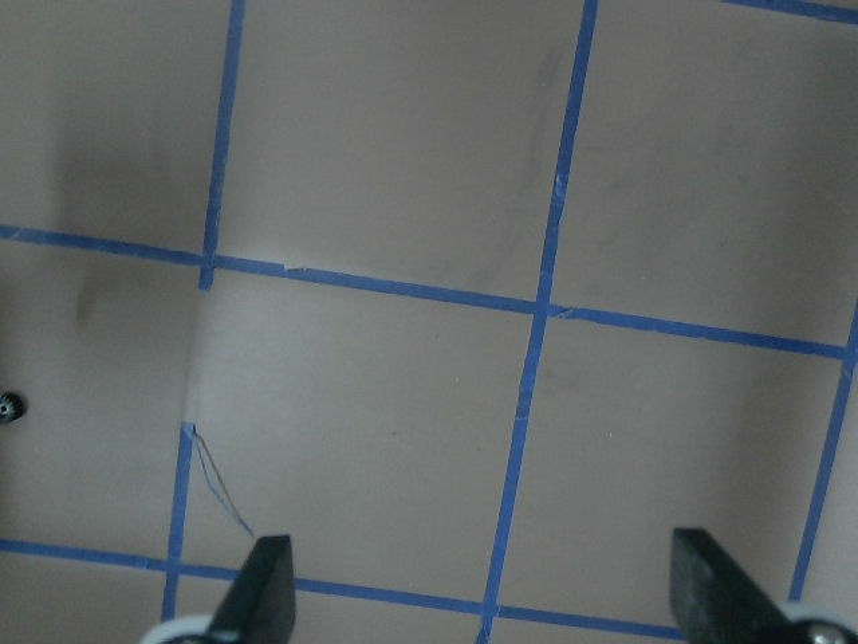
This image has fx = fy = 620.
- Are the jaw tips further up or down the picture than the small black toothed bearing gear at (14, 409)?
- Down.
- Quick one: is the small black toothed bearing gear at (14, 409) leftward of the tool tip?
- Yes.
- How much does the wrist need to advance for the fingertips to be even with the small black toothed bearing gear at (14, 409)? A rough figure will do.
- Roughly 29 centimetres.
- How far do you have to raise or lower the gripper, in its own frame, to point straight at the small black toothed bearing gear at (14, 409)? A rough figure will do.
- Down by 4 centimetres.
